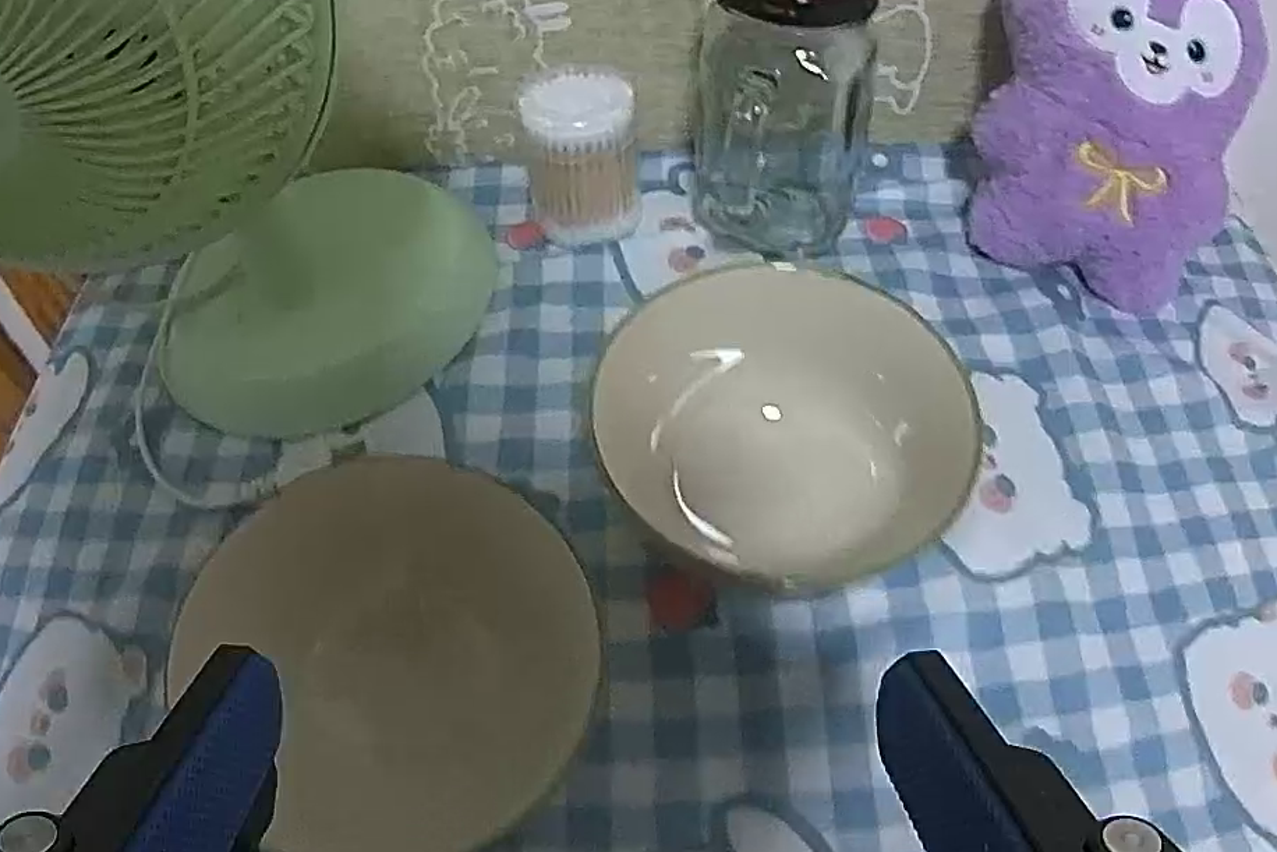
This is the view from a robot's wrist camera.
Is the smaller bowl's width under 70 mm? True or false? false
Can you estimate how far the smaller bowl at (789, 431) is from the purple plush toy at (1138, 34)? The distance is about 245 mm.
